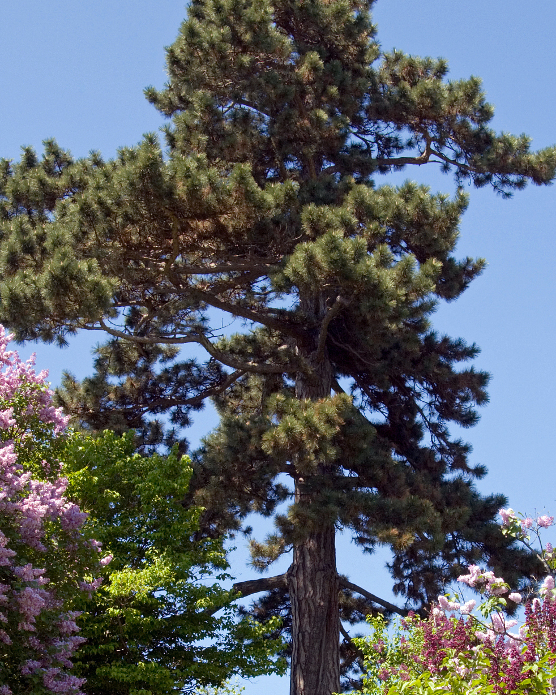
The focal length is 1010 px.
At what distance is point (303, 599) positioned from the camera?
19.2 m

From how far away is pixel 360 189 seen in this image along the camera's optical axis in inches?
751

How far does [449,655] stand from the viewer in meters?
5.71

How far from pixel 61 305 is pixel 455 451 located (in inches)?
367

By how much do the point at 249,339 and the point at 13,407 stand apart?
10.7 metres

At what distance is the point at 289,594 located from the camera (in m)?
21.8

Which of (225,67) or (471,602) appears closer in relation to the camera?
(471,602)

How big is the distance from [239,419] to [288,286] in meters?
2.95

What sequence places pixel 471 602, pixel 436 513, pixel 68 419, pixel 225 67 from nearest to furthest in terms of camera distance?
pixel 471 602
pixel 68 419
pixel 436 513
pixel 225 67

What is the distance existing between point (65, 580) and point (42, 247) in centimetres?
972

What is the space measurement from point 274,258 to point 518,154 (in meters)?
5.90

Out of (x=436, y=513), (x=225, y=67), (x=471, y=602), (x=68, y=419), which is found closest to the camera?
(x=471, y=602)

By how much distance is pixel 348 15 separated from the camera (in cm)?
2259

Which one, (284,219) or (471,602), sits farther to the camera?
(284,219)

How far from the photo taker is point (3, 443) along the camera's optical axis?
42.5ft

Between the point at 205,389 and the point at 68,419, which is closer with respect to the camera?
the point at 68,419

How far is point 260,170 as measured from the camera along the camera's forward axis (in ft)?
75.1

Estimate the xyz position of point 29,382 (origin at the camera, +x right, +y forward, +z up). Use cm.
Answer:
(-320, 1307, -46)

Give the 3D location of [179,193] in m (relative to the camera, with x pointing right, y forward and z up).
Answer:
(-1.72, 18.02, 2.69)

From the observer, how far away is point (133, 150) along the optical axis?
768 inches

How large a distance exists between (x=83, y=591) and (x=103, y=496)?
717 cm

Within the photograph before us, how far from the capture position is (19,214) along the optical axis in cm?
2282

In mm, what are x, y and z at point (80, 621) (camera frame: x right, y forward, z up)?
(-4017, 20208, -5564)
